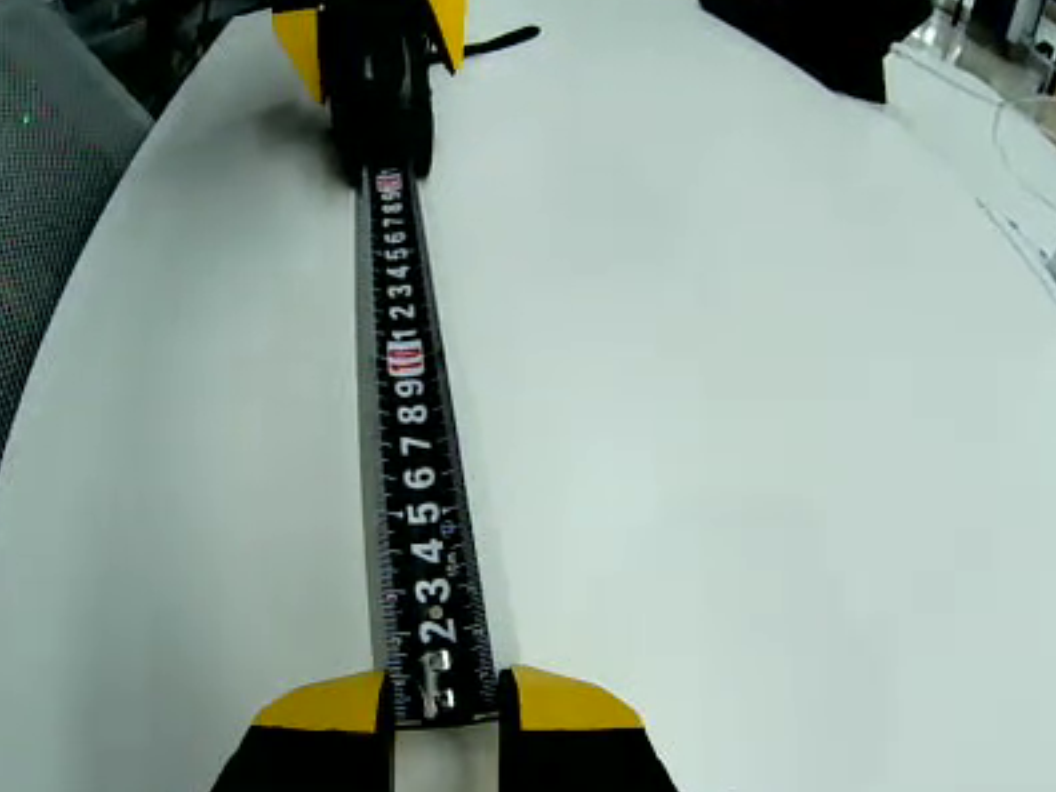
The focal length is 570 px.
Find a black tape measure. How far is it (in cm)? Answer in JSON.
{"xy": [428, 596], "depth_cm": 12.6}
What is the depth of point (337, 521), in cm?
15.3
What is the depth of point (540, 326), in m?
0.19
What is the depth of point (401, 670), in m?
0.11
